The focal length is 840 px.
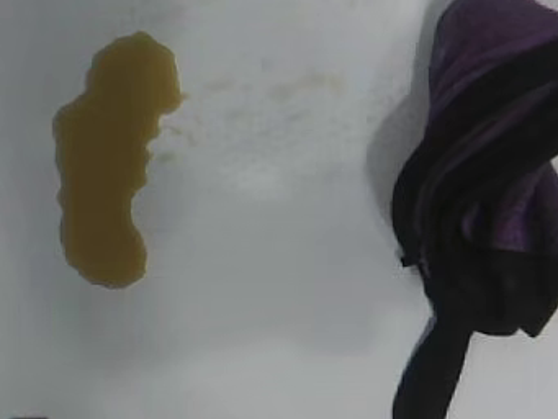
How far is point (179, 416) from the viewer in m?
0.29

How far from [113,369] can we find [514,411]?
0.14 metres

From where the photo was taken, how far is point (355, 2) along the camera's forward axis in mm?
276

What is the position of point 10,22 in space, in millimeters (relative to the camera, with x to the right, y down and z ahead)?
(-95, -66, 310)

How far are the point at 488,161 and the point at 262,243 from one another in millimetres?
87

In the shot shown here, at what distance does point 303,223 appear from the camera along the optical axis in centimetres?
28.0

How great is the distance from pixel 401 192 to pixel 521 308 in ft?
0.15

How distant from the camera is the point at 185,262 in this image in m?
0.29

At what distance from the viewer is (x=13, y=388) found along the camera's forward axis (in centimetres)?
30.7

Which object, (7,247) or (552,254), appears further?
(7,247)

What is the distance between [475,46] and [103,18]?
0.437 ft

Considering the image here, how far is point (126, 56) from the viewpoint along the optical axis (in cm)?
29.8

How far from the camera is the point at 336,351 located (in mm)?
276

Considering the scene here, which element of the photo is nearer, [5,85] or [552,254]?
[552,254]

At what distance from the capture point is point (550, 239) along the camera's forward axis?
229 mm

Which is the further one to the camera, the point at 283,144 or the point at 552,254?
the point at 283,144

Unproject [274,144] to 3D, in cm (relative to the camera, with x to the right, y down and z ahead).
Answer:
(-0.2, -2.2, 28.3)

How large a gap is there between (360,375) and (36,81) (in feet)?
0.51

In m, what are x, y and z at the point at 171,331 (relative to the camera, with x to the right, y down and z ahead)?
(-0.037, 0.042, 0.291)

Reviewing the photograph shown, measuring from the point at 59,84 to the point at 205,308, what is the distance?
0.312 feet

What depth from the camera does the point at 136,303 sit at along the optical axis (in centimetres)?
29.5
